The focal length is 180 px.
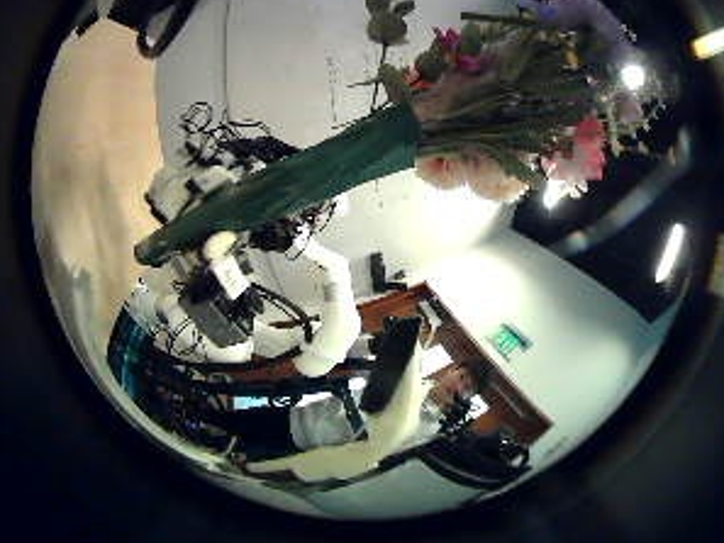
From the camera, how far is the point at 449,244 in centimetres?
174.8

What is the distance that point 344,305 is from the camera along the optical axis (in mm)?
419

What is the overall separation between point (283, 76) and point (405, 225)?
133.8cm

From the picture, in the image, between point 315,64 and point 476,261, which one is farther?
point 476,261

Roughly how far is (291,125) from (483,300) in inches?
79.66

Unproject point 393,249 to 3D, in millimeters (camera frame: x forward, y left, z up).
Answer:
(1551, -262, 173)

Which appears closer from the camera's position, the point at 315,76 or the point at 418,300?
the point at 315,76

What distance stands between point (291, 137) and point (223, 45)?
2.437 feet

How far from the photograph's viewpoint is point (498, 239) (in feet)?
6.331

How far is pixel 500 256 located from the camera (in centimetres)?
179.3

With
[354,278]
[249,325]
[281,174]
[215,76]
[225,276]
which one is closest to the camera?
[281,174]

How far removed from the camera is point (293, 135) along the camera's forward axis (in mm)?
790

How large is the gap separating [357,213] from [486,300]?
139.0cm

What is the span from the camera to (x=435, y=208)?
1406mm

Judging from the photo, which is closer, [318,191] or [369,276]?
[318,191]

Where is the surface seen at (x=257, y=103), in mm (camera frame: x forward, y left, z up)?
(615, 606, 821)

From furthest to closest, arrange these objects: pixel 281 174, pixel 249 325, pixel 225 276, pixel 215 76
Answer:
pixel 215 76, pixel 249 325, pixel 225 276, pixel 281 174

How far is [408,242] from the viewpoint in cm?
154.5

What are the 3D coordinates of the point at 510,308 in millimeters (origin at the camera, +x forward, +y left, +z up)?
(1446, -1271, -464)

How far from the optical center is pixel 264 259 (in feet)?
4.254

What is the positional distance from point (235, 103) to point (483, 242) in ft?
8.667

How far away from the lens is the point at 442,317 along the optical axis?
1.611 m

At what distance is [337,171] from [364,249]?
1382 mm
